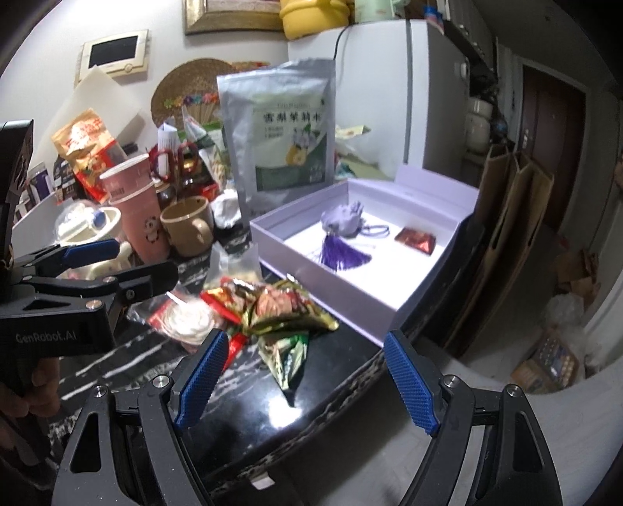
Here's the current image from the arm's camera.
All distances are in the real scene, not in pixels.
Between the spot at (286, 382) and the spot at (431, 343), how far is it? Reply in plain English.
Approximately 482 mm.
Range to the spot at (431, 343)? Reply in plain English.
Somewhere near 517 mm.
Can you tell how far the spot at (286, 382) is from the camera? Reply in plain English.
Looks like 176 mm.
The spot at (235, 374) vs the spot at (203, 144): is the first one farther from the camera?
No
The spot at (382, 422) is how far from the camera? Reply in plain English.
Somewhere near 380 mm.
Depth to the spot at (372, 362), please. Reply in plain English.
The camera is 217 mm from the spot at (372, 362).
depth of the spot at (180, 182)
Reply in plain English.
The spot at (180, 182) sits about 350 mm away.
